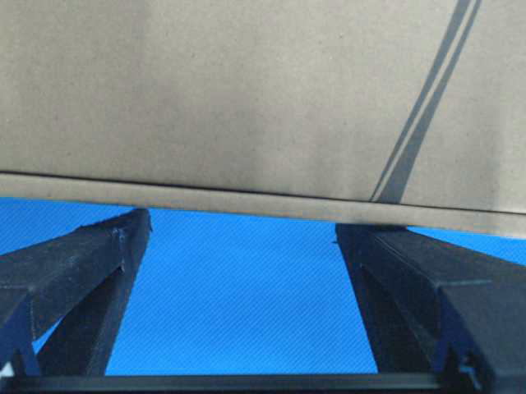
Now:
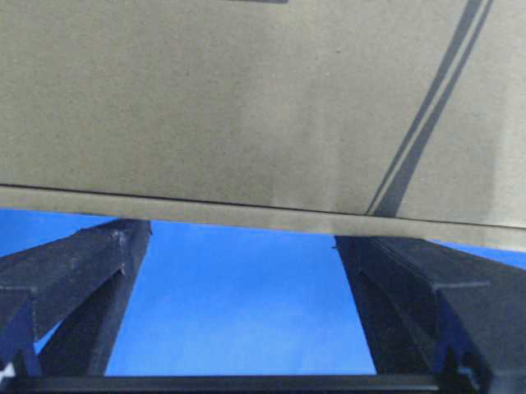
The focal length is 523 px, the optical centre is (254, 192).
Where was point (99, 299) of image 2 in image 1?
on the gripper
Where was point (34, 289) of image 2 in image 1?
on the gripper
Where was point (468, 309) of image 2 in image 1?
on the gripper
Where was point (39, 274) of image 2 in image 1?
on the gripper
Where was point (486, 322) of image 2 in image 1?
on the gripper
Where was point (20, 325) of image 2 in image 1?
on the gripper
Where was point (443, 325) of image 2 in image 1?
on the gripper
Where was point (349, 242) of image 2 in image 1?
on the gripper
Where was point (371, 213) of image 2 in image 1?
moved
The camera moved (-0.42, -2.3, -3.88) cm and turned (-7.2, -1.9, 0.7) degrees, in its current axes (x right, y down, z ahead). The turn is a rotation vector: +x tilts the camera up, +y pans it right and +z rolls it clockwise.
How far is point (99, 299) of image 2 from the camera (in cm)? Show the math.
In image 1: it moves with the camera, so can't triangulate
Depth by eye ≈ 13.7 cm
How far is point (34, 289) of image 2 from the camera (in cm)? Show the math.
In image 1: it moves with the camera, so can't triangulate
Depth by eye ≈ 9.6 cm
